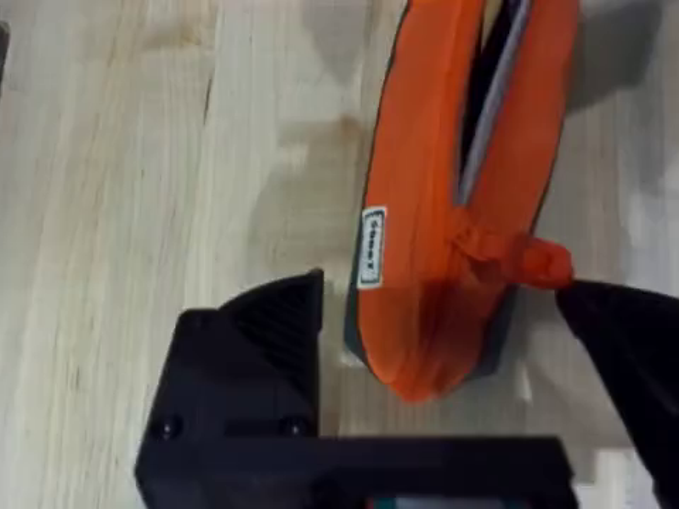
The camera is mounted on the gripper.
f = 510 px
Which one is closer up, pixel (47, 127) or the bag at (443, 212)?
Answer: bag at (443, 212)
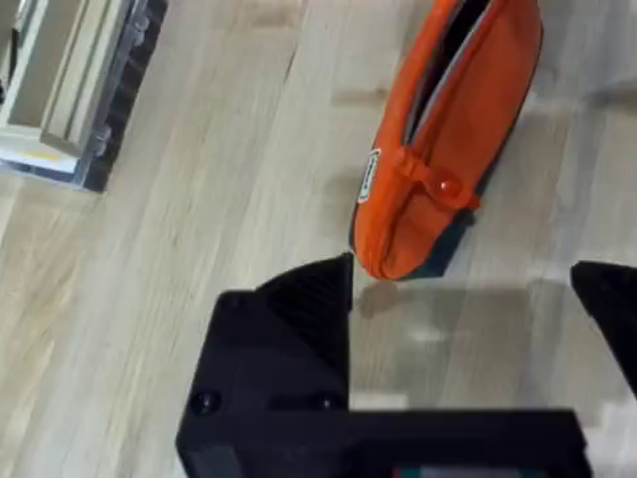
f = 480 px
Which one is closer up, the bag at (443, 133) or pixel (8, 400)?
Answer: bag at (443, 133)
